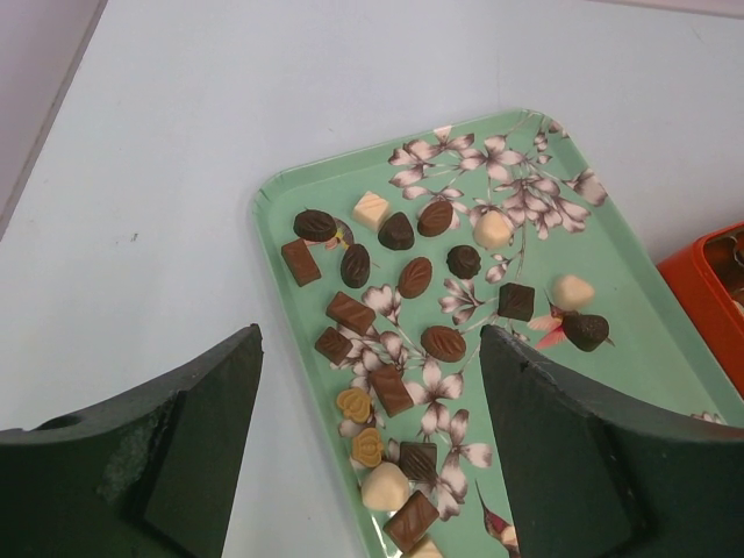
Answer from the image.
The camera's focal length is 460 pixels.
Panning which way, left or right, would carry the flowery green tray at pixel (513, 163) out of view before it ever reaches the centre? Format: JSON
=> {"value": "left"}
Which side of the frame should the arm head for if it wants to touch the flowery green tray at pixel (513, 163): right or left? Format: JSON
=> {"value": "right"}
